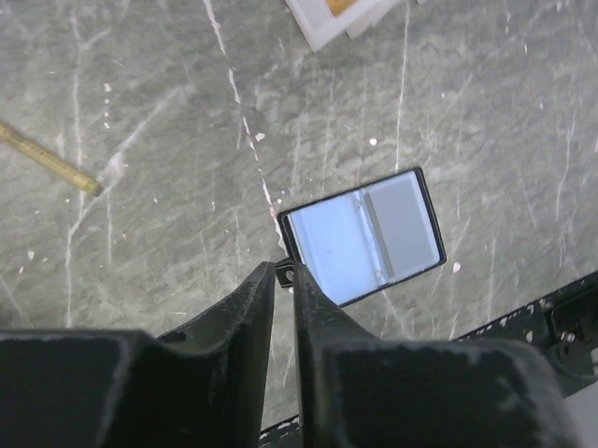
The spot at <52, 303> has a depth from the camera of 283mm.
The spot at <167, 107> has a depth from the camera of 307mm.
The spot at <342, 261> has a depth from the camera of 341mm.
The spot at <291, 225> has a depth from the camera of 331mm.
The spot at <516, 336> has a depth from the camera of 407mm.
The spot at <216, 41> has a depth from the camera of 318mm.
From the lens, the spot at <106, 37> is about 294mm away.
